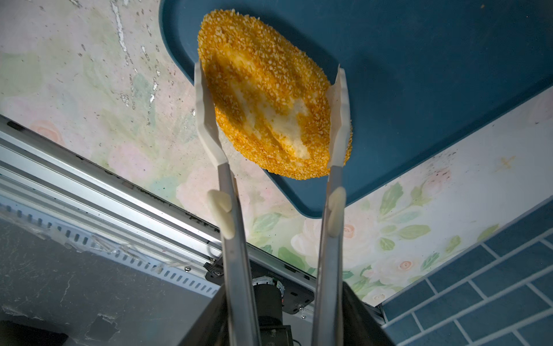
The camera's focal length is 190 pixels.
For the log: distance between the seeded loaf at pixel (269, 104) and the blue tray at pixel (419, 75), in centimetres?
=> 16.2 centimeters
Please report the distance between the lens and the seeded loaf at pixel (269, 104). [centimetres]
=> 14.5 centimeters
Find the distance between the blue tray at pixel (419, 75) and the camera. [centimetres]
=> 19.5 centimeters
what is the distance from camera to point (392, 240) minus the distance to point (168, 99)
[centimetres]
=> 12.0 centimeters
What is the depth value of point (259, 298), in centimetres?
=> 31.5 centimeters
